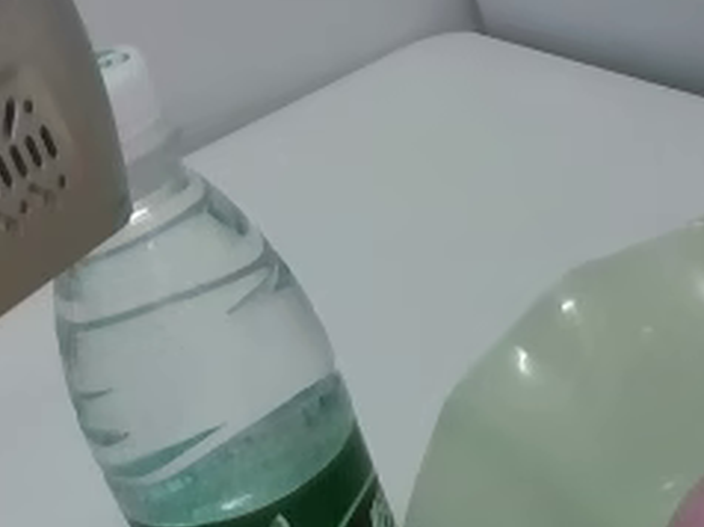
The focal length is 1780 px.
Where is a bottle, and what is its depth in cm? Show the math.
Location: (211, 401)
Endpoints: (104, 471), (333, 360)
Span in the image = sqrt((333 - 104)^2 + (471 - 360)^2) = 254 px
True span ≈ 5.7 cm
Depth = focal length * true span / span in the image = 1780 * 5.7 / 254 = 39.9 cm
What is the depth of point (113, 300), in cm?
38.3
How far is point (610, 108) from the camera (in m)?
0.74
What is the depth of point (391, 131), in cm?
79.5
